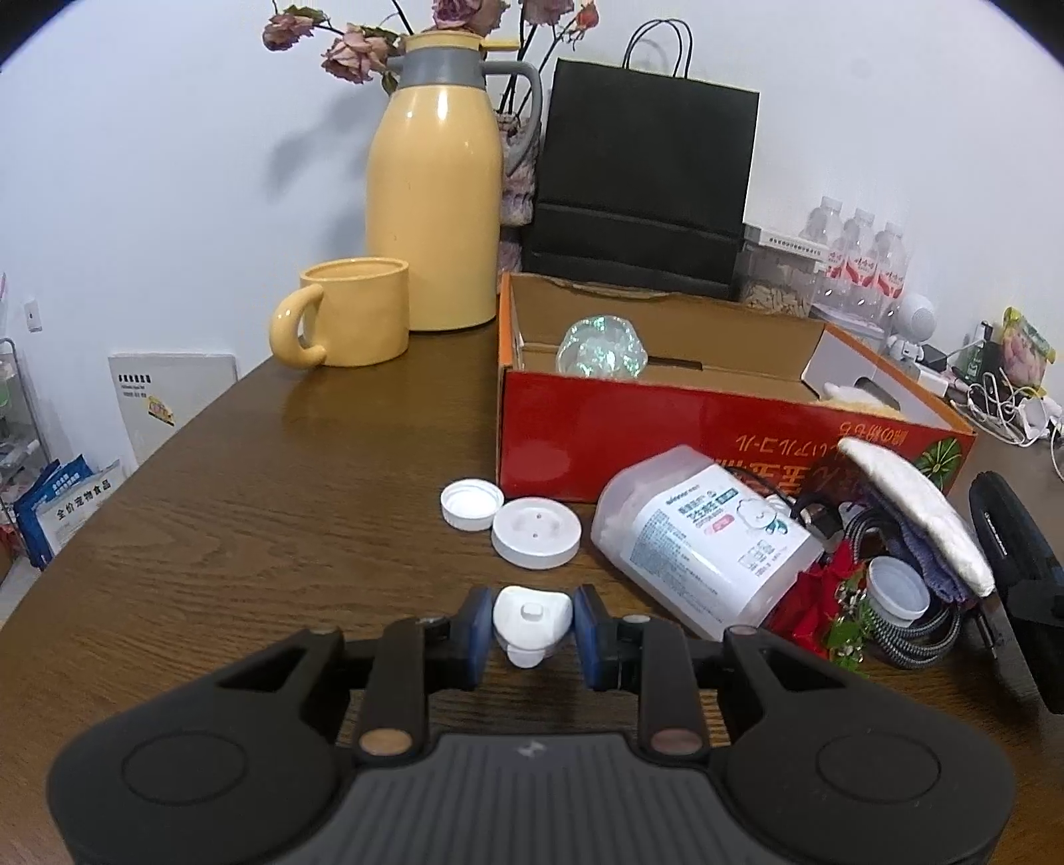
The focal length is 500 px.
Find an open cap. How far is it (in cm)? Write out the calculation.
Location: (471, 504)
Edges: (440, 505), (502, 505)
Apparent size = 502 - 440 = 62 px
Physical size ≈ 2.9 cm
Depth = focal length · physical size / apparent size = 500 · 2.9 / 62 = 23.4 cm
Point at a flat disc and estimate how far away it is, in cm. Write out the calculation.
Location: (536, 541)
Edges: (492, 526), (580, 541)
Apparent size = √((580 - 492)² + (541 - 526)²) = 89 px
Physical size ≈ 3.9 cm
Depth = focal length · physical size / apparent size = 500 · 3.9 / 89 = 21.9 cm
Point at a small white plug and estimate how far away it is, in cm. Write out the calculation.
Location: (531, 623)
Edges: (525, 668), (536, 589)
Apparent size = √((536 - 525)² + (668 - 589)²) = 80 px
Physical size ≈ 2.3 cm
Depth = focal length · physical size / apparent size = 500 · 2.3 / 80 = 14.4 cm
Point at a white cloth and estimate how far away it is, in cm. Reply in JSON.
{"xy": [925, 513], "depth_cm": 17.6}
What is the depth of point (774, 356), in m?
0.441
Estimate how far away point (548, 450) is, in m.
0.232
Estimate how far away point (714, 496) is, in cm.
19.5
